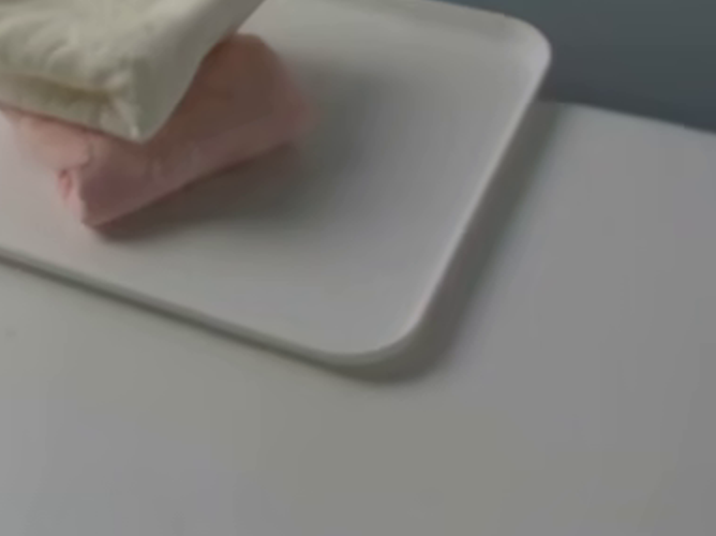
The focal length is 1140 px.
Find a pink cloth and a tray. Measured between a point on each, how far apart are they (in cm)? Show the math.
Pink cloth: at (244, 109), depth ≈ 53.3 cm
Tray: at (313, 250), depth ≈ 51.8 cm
Offset across the image ≈ 7.4 cm
Depth offset = 53.3 − 51.8 = 1.5 cm
Total distance = √(offset across the image² + depth offset²) = √(7.4² + 1.5²) = 7.6 cm
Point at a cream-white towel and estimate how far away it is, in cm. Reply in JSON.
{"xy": [102, 57], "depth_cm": 48.5}
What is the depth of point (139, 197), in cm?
52.7
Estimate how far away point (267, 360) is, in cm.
48.3
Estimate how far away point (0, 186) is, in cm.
54.8
